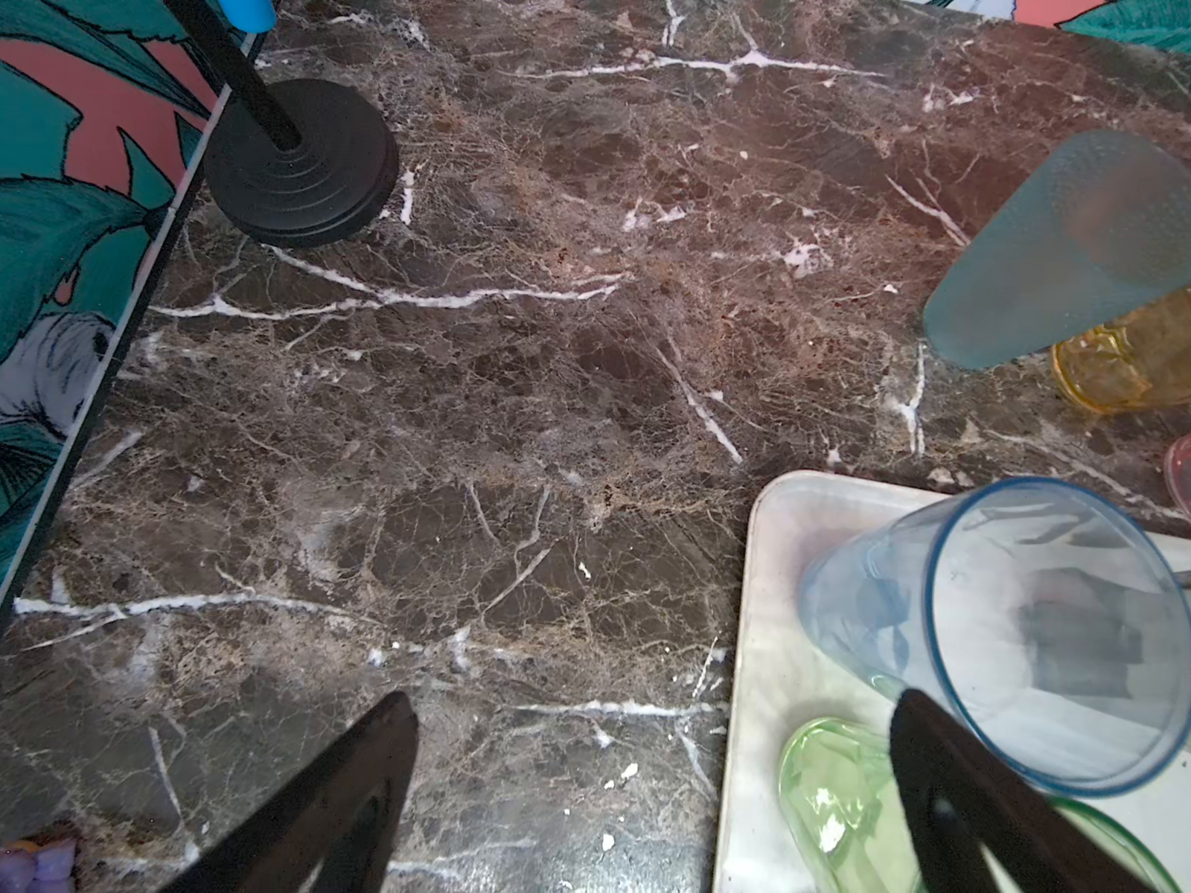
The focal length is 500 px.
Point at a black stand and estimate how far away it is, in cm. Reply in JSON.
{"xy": [303, 156], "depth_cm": 31.1}
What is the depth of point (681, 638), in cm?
27.3
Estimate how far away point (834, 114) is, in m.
0.37
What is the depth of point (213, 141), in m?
0.31
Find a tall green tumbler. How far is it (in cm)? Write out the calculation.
Pixel: (1102, 234)
Endpoints: (1026, 179), (1094, 324)
Size in pixels = √((1094 - 1026)² + (324 - 179)²) = 160 px
Real size ≈ 7.2 cm
Distance from the camera = focal length × real size / size in pixels = 500 × 7.2 / 160 = 22.5 cm
